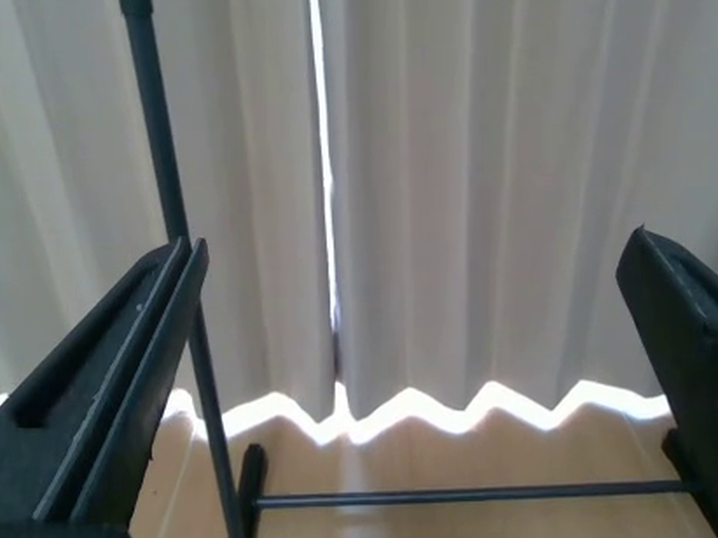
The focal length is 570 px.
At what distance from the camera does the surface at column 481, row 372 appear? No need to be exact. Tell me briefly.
Roughly 104 cm from the viewpoint.
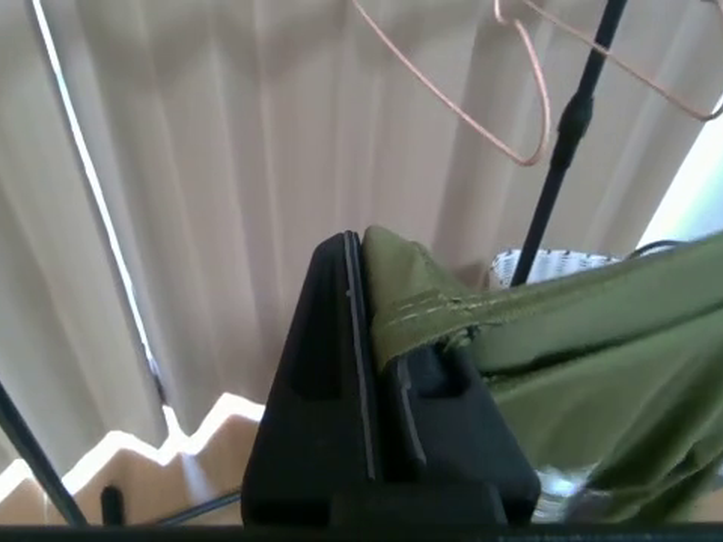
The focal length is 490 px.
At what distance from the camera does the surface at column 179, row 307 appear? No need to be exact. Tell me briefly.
Roughly 88 cm from the viewpoint.
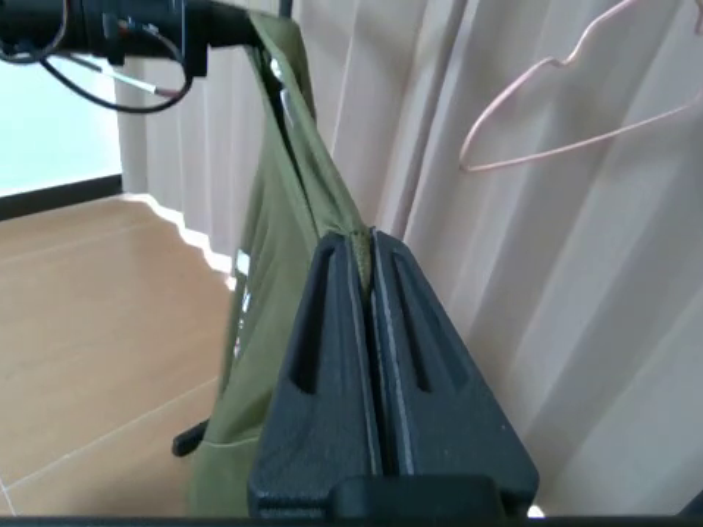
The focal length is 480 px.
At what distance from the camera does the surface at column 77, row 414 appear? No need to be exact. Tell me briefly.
Roughly 106 cm from the viewpoint.
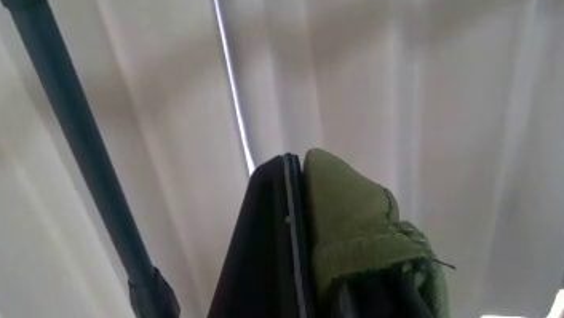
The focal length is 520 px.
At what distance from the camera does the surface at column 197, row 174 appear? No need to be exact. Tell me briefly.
Roughly 69 cm from the viewpoint.
